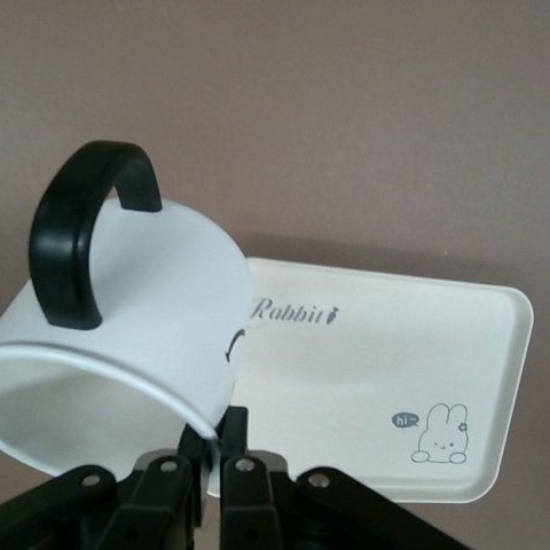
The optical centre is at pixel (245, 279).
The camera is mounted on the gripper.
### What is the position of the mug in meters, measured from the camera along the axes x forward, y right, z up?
0.117, -0.036, -0.020

